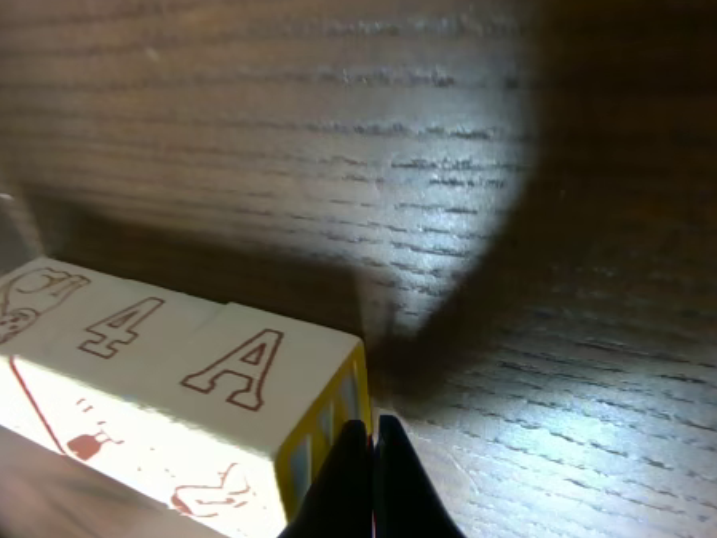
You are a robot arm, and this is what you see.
* **the surface at x=77, y=361 distance to camera (millimetres):** 94
* **camera range to the surface at x=155, y=227 (millimetres):** 104
* **the surface at x=96, y=64 depth estimate (millimetres):** 89
* **d(the surface at x=8, y=200, the surface at x=155, y=227) (millimetres):** 49
* **depth reading for the surface at x=358, y=336 (millimetres):** 94
* **distance between the surface at x=96, y=64 and the surface at x=395, y=280 (millimetres):** 63
* **the surface at x=395, y=280 distance from lens (millimetres):** 83
